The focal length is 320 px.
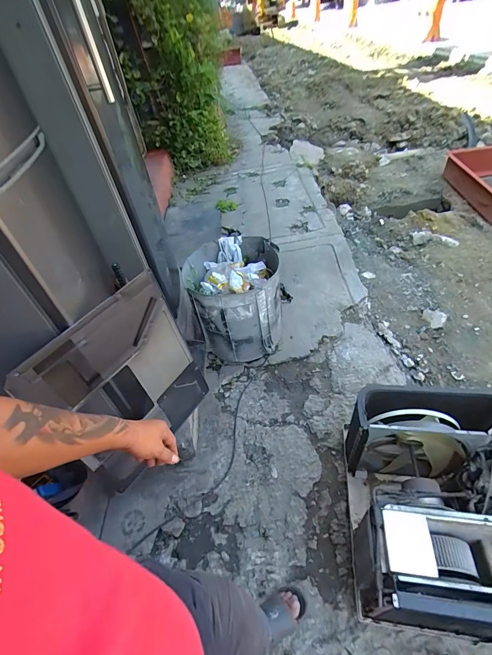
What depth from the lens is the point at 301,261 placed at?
220.5cm

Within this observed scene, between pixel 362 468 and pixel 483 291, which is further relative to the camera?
pixel 483 291

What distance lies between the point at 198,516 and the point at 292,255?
1.666m

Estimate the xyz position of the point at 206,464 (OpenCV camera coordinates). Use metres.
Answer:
(-0.167, 0.585, 1.377)

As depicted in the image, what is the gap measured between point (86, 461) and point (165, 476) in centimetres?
38.5

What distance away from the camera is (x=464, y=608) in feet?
2.514

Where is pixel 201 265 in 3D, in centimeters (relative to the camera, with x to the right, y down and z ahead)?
(-24.0, -33.4, 174.5)

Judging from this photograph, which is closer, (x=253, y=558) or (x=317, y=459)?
(x=253, y=558)

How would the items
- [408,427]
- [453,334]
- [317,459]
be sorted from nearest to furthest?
[408,427] < [317,459] < [453,334]

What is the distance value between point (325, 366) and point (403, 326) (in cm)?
71.3

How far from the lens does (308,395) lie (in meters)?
1.605

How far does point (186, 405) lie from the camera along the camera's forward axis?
4.455 ft

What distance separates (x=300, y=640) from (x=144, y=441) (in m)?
0.962

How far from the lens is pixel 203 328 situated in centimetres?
163.9

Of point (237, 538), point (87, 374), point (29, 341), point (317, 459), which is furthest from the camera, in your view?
point (317, 459)

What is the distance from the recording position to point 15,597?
155 mm

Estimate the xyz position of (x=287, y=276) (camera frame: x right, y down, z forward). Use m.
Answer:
(0.275, -0.337, 2.144)

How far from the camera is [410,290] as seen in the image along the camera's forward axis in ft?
7.419

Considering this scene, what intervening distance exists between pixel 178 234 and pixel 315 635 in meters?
2.570

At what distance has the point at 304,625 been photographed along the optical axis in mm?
1023

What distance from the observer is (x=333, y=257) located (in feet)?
7.106

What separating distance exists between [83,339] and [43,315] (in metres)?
0.125

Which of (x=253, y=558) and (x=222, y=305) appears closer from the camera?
(x=253, y=558)
